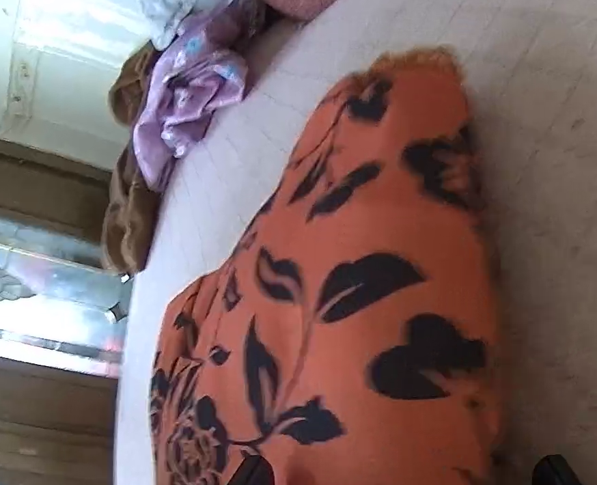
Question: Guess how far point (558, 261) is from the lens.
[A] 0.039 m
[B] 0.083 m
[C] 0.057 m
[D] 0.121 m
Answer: [D]

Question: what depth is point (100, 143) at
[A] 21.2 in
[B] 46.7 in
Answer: [B]

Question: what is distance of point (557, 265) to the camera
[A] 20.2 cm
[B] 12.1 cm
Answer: [B]

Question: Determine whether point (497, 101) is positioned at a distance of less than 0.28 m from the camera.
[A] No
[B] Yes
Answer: [B]

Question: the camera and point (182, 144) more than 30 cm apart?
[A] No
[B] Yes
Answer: [B]

